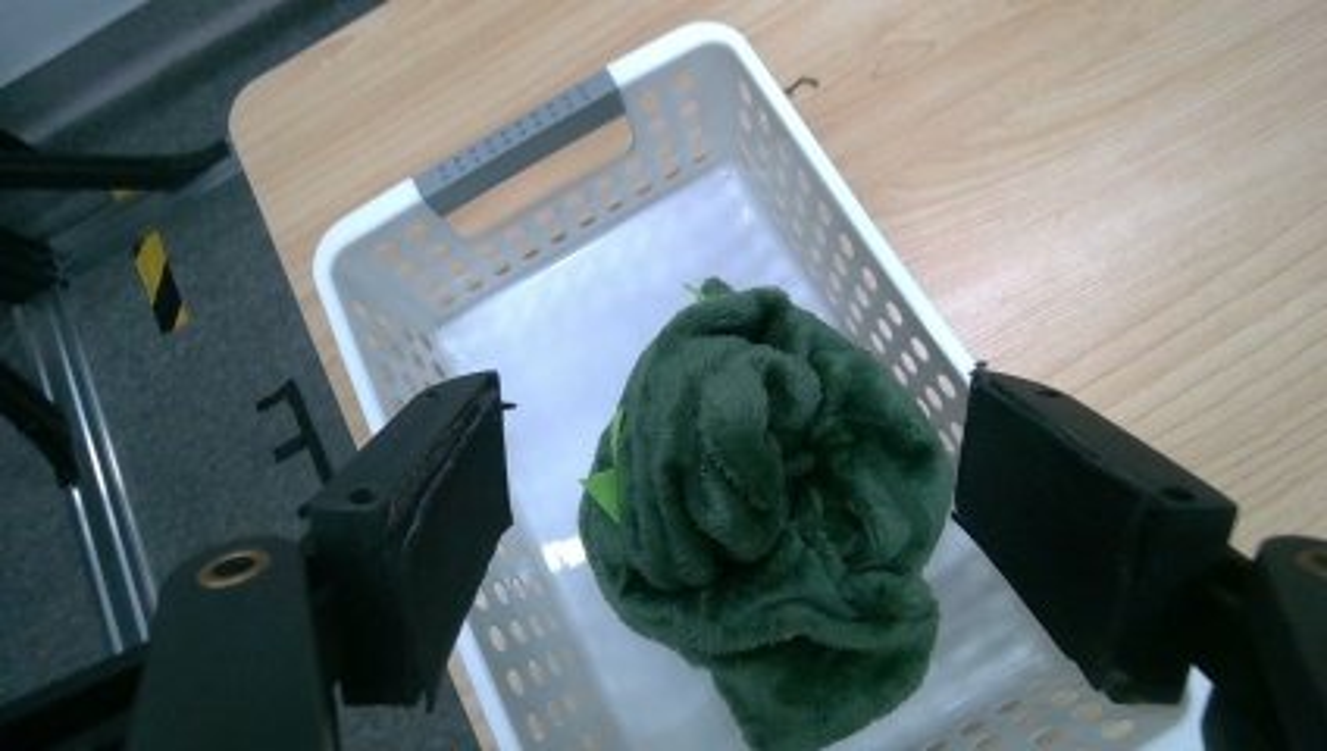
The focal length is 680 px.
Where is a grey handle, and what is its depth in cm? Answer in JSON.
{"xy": [583, 107], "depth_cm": 23.9}
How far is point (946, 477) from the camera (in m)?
0.206
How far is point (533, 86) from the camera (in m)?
0.334
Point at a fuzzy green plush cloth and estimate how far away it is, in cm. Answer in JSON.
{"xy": [771, 480], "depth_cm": 17.2}
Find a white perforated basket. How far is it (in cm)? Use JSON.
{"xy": [536, 301], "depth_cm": 30.1}
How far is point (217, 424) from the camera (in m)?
1.005
